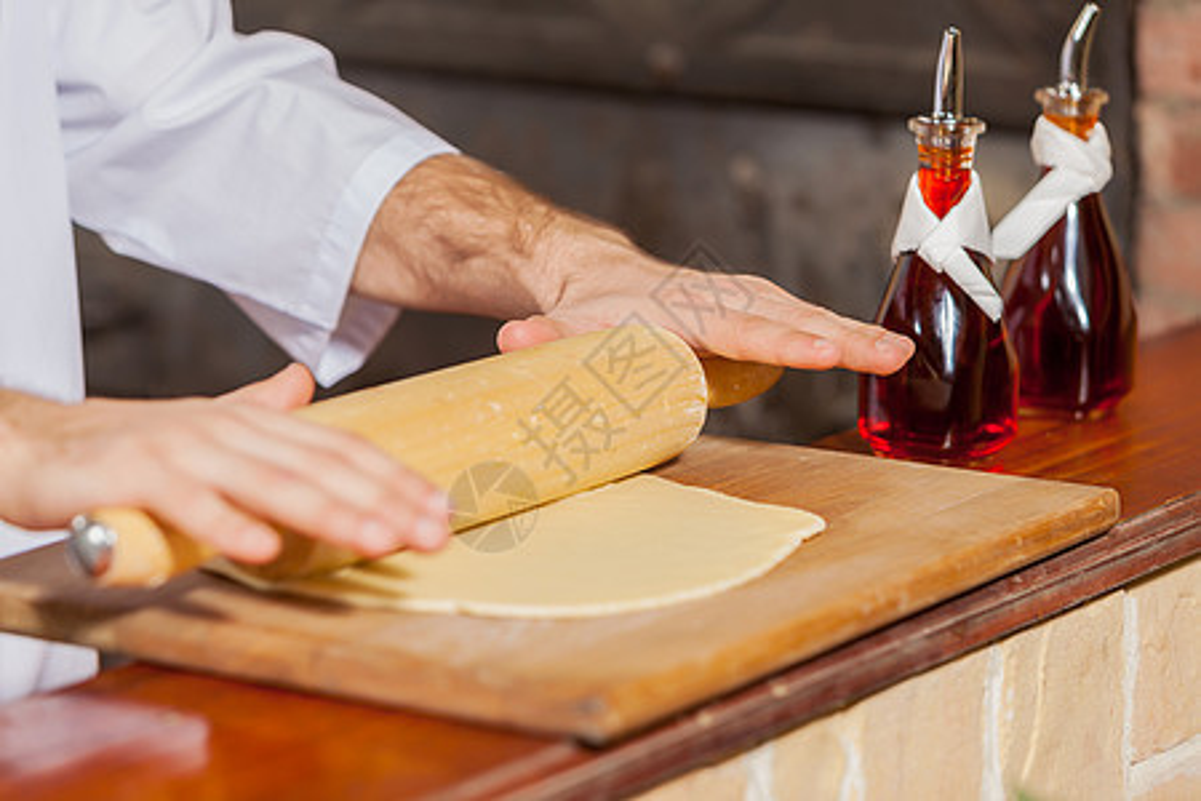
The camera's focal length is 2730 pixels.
Is it point 820,618 or the glass bottle with dark liquid near 940,319 that's farther from the camera?
=> the glass bottle with dark liquid near 940,319
Which one's nearer, the white cloth tied on bottle near 951,241 or the rolled dough?
=> the rolled dough
Estimate the camera's range to the wooden rolling pin. (in feet)
=> 4.5 feet
Judging by depth only, is point 164,610 nearer to the viewer than point 241,94?
=> yes
